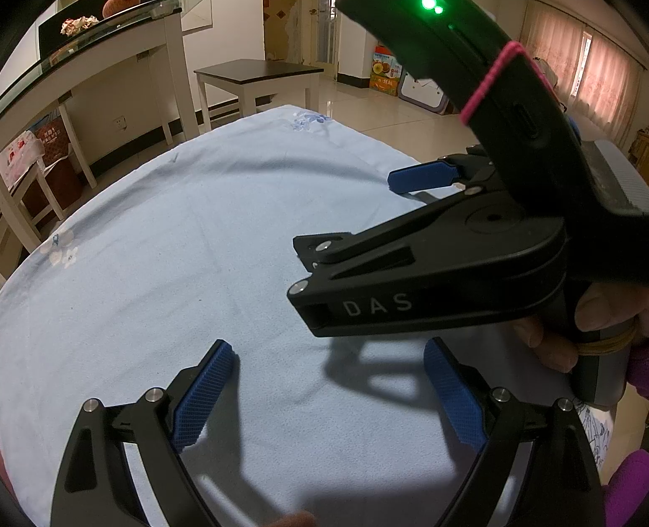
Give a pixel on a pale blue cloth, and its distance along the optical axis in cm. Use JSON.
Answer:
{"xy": [168, 254], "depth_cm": 14.8}

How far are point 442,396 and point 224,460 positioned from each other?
0.309 ft

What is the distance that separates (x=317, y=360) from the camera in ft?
0.364

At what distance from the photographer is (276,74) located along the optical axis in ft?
2.201

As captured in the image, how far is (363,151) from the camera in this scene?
0.709 ft

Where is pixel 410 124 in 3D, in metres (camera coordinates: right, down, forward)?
(0.602, -0.988, 1.563)

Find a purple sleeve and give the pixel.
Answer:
(638, 488)

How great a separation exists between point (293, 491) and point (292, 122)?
298 mm

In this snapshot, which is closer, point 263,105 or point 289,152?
point 289,152

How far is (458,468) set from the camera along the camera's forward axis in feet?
0.244

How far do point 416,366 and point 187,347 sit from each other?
0.369 feet

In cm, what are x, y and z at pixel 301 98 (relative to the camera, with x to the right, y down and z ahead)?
(-19.3, -134.0, 178.8)

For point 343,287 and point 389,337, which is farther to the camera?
point 389,337

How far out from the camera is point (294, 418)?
0.094 m

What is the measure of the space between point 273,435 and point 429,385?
72mm

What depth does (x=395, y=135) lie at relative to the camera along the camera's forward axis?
4.569ft

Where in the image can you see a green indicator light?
(428,2)

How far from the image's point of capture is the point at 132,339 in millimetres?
112

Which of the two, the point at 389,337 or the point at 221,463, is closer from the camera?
the point at 221,463

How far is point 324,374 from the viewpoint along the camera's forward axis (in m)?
0.106
